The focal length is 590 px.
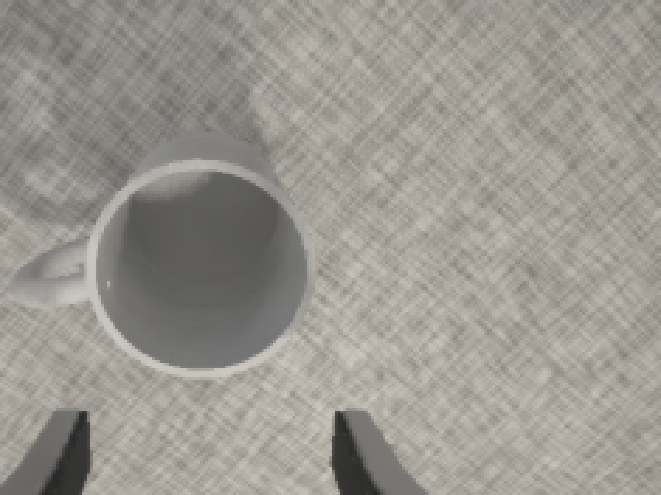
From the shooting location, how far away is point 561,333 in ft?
1.019

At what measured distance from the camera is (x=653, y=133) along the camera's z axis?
290mm

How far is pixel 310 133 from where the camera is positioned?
0.848 feet

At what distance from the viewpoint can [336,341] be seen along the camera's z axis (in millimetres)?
289

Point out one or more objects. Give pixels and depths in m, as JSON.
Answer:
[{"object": "mug", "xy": [189, 260], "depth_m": 0.259}]

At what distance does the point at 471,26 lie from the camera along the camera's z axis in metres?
0.260

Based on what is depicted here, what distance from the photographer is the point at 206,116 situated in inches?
9.73
